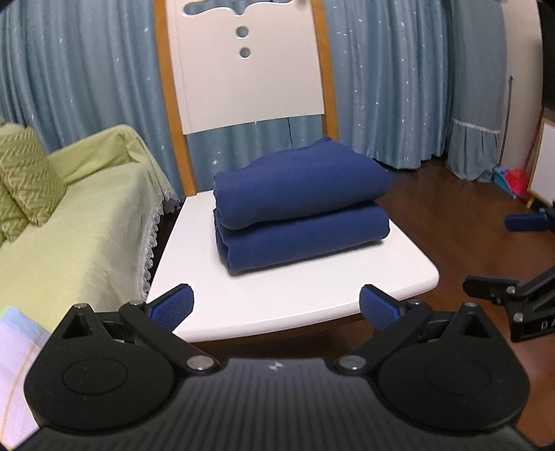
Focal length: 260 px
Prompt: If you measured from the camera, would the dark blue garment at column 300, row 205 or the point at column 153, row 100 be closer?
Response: The dark blue garment at column 300, row 205

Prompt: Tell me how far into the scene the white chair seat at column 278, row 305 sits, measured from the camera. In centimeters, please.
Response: 31.5 centimeters

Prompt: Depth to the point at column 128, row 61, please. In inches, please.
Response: 37.0 inches

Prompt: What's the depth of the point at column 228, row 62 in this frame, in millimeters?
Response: 473 millimeters

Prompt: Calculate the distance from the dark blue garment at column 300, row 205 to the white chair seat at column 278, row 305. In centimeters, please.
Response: 13.0 centimeters

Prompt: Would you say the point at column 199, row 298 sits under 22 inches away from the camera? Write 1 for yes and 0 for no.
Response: 1

